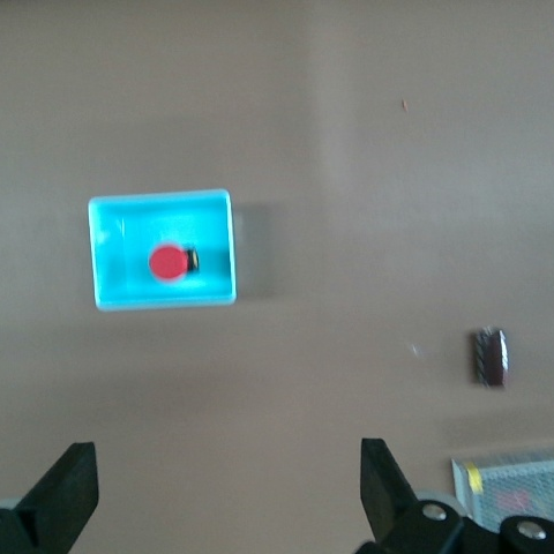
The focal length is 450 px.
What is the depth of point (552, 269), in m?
0.498
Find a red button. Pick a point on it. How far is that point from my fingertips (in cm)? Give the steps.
Where the fingertips would meet: at (231, 451), depth ~ 16.4 cm
Red button: at (167, 262), depth ~ 43.9 cm
Forward = object depth - fingertip depth = 43.9 - 16.4 = 27.5 cm
Right of the fingertips ~ -8.0 cm
Down from the fingertips ~ -8.1 cm
Straight-line distance = sqrt(forward**2 + right**2 + down**2) = sqrt(27.5**2 + (-8.0)**2 + (-8.1)**2) = 29.8 cm
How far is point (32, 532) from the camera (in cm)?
10.9
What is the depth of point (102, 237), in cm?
46.6
